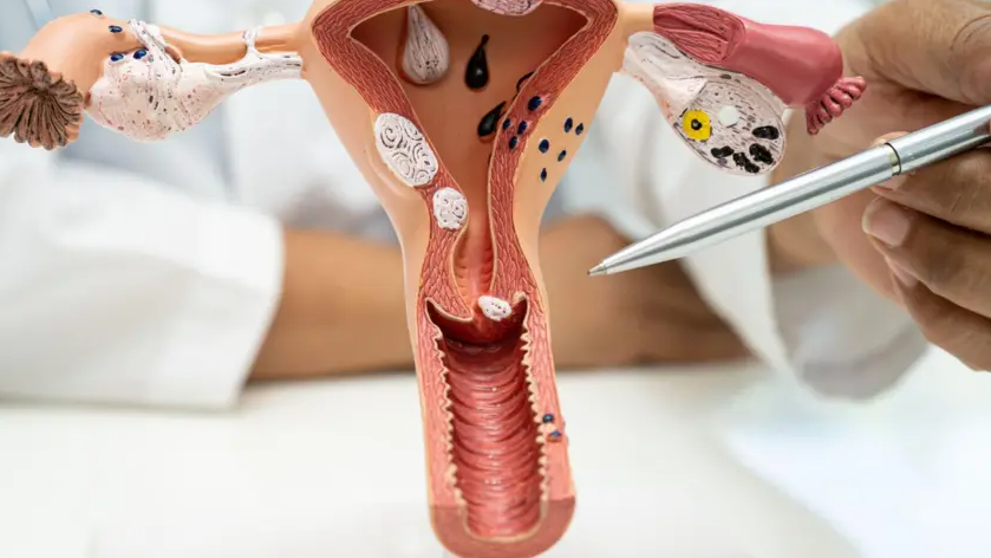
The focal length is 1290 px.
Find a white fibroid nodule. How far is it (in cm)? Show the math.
Position in the image: (423, 49)
Edges: (417, 5), (428, 84)
Span in pixels = sqrt((428 - 417)^2 + (84 - 5)^2) = 80 px
Physical span: about 1.7 cm
Distance from the camera = focal length * physical span / span in pixels = 1290 * 1.7 / 80 = 27.4 cm
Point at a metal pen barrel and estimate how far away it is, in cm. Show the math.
Position in the image: (761, 209)
Edges: (593, 271), (895, 157)
Span in pixels = sqrt((895 - 593)^2 + (271 - 157)^2) = 323 px
Physical span: about 6.4 cm
Distance from the camera = focal length * physical span / span in pixels = 1290 * 6.4 / 323 = 25.6 cm
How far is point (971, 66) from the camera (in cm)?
28.8
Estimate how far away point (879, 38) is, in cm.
32.4
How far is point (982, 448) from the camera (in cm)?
39.9
